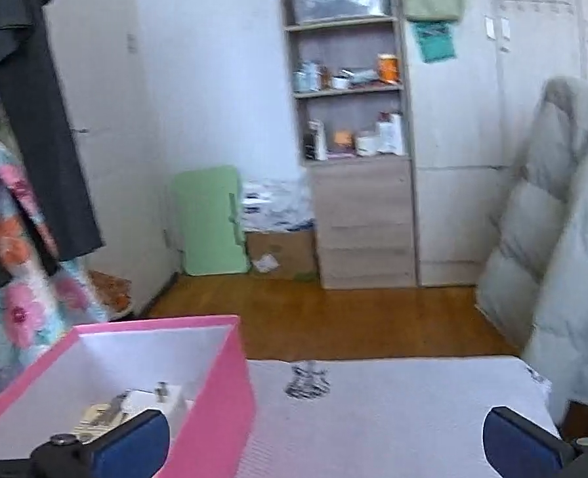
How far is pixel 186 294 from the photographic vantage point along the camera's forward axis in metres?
2.52

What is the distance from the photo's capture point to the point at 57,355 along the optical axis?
47.2cm

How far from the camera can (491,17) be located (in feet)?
5.67

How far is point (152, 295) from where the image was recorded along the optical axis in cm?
245.5

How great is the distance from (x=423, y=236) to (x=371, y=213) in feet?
0.84

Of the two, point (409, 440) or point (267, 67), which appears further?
point (267, 67)

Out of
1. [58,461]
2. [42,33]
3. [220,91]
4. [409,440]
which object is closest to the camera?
[58,461]

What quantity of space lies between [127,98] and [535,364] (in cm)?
220.3

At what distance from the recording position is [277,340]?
195.2 cm

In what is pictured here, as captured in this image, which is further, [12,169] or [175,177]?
[175,177]

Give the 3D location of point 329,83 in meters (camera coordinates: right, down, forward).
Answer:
(0.153, -0.705, 2.127)

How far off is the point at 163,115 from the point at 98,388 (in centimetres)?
218.7

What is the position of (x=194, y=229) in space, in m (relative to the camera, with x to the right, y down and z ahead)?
(-0.555, -0.059, 2.704)

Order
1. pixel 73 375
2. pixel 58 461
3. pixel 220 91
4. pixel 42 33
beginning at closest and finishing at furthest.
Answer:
pixel 58 461, pixel 73 375, pixel 42 33, pixel 220 91

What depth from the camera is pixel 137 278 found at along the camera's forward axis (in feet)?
7.65

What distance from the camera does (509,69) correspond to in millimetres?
1794

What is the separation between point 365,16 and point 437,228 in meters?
0.98

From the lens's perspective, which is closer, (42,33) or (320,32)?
(42,33)

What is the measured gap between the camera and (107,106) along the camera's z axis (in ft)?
6.99

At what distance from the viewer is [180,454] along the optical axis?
0.964ft

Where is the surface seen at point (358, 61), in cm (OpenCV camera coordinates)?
(28.5, -82.3, 213.9)

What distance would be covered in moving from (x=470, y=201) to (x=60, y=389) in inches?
74.43

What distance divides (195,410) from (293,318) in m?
1.81
